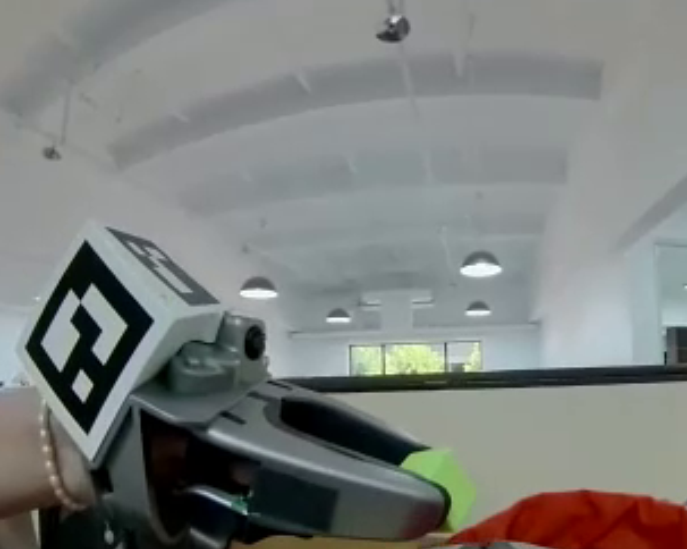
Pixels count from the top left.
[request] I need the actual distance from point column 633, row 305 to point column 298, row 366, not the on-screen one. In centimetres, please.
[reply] 565.6
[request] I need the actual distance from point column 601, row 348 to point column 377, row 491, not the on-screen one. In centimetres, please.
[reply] 410.7
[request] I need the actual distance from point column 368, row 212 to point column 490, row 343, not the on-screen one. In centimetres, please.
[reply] 291.5
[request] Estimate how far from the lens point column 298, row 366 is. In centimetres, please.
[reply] 657.9
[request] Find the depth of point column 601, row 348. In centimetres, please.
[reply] 302.2
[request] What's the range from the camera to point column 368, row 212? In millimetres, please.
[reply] 5168
